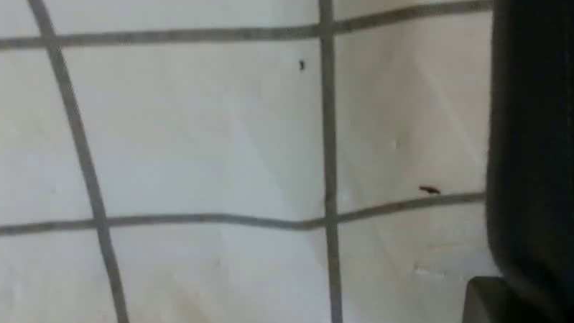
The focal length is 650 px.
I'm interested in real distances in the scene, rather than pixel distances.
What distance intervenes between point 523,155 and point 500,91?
0.042 feet

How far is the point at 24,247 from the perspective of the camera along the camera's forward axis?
13.7cm

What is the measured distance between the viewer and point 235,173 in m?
0.13

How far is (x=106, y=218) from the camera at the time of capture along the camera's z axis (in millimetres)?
134

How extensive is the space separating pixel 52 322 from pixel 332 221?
0.07 m

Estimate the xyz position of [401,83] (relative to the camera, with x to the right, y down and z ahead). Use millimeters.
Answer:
(22, -15, 123)

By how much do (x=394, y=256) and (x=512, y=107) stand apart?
4.1 cm

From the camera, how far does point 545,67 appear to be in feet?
0.39

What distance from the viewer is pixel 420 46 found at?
12.0cm

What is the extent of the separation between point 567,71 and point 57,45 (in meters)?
0.09

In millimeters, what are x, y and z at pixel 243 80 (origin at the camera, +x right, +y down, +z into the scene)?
(-8, -15, 121)

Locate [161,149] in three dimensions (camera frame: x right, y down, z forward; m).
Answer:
(-0.025, -0.002, 0.127)

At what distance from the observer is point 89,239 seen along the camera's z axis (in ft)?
0.45

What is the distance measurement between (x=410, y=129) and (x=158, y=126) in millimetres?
49

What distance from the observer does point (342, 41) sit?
0.388ft

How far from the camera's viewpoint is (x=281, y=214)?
0.14m

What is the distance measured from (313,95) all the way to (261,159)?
1.7 centimetres

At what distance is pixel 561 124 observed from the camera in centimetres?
12.0
